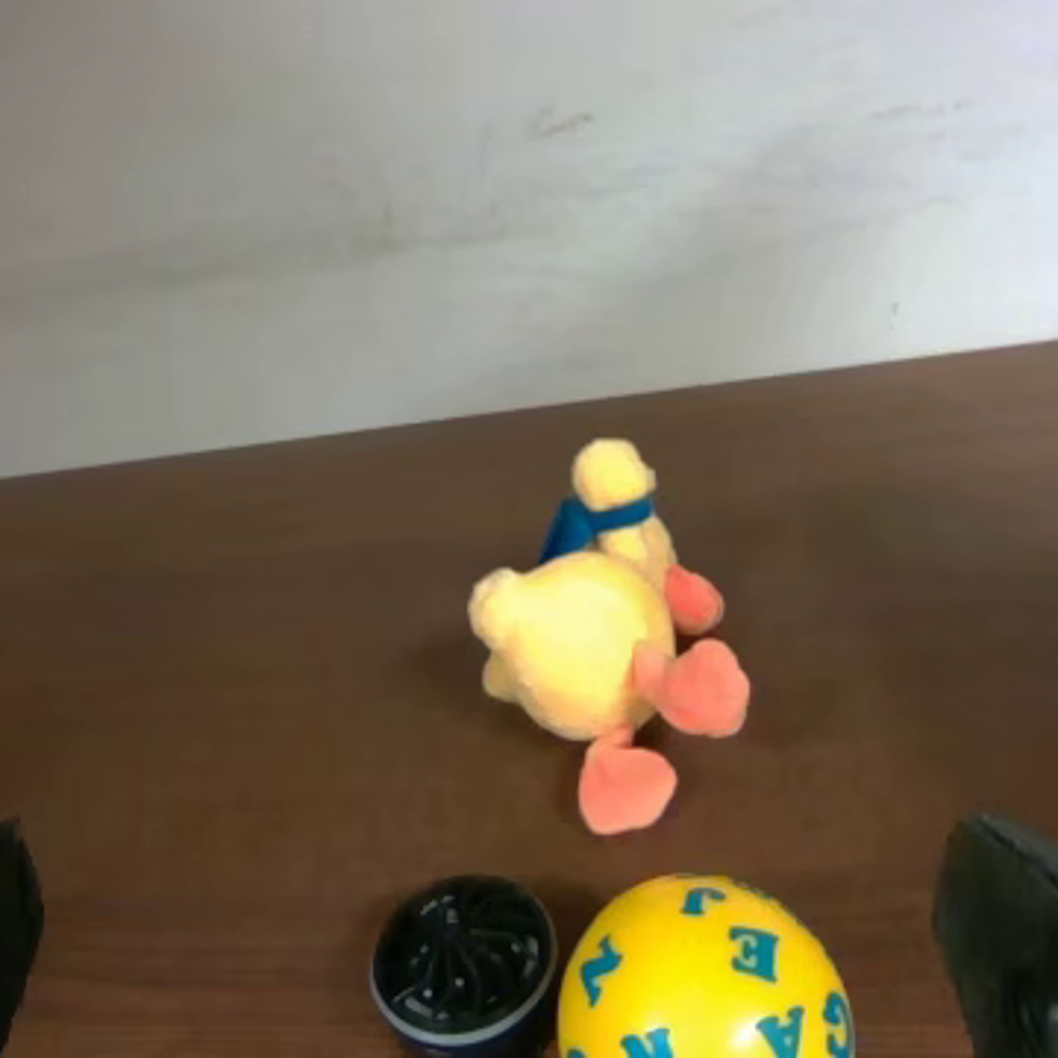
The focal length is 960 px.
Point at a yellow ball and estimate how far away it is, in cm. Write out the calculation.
Location: (703, 980)
Edges: (568, 966), (833, 966)
Apparent size = 833 - 568 = 265 px
Real size ≈ 6.0 cm
Distance from the camera = focal length × real size / apparent size = 960 × 6.0 / 265 = 21.7 cm
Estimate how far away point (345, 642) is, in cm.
44.1
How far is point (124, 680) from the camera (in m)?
0.449
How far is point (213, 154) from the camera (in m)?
0.579
